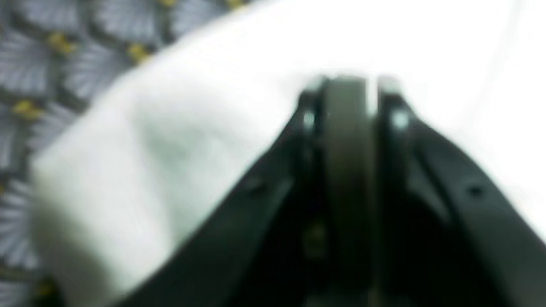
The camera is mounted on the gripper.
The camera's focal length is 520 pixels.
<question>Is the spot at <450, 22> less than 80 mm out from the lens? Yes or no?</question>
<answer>no</answer>
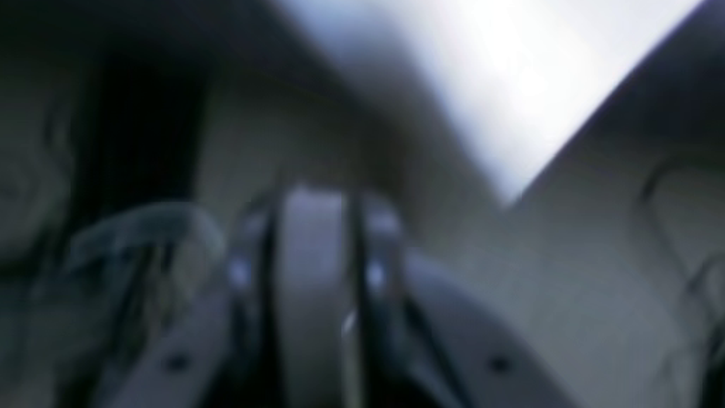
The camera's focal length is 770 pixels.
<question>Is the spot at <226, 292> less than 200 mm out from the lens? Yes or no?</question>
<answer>yes</answer>
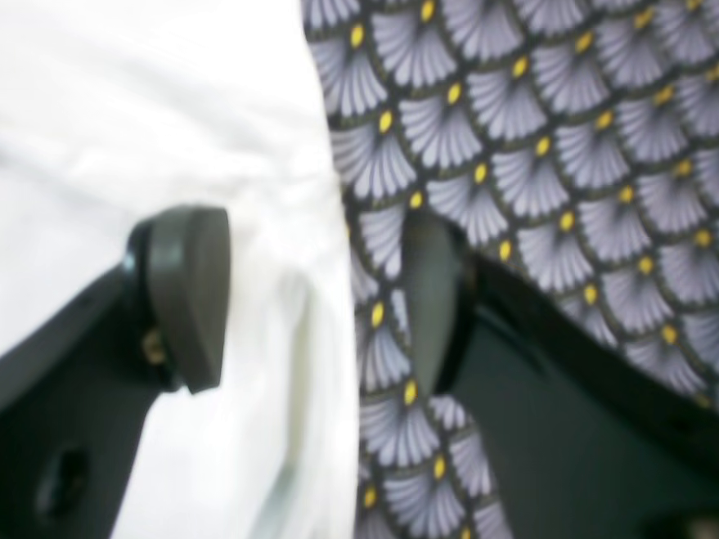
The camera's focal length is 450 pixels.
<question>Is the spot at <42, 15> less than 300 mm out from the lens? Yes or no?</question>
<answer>yes</answer>
